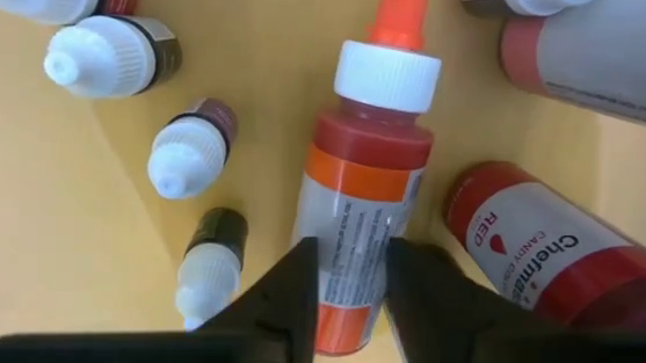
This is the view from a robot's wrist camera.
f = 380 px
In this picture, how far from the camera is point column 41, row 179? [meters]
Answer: 0.125 meters
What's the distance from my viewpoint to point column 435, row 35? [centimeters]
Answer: 12.0 centimeters
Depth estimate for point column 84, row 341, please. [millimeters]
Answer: 35 millimeters
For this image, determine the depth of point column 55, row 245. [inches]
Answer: 5.3 inches
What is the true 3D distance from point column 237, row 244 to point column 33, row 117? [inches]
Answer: 3.0 inches
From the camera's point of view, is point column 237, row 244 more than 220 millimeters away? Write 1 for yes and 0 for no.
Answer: 0
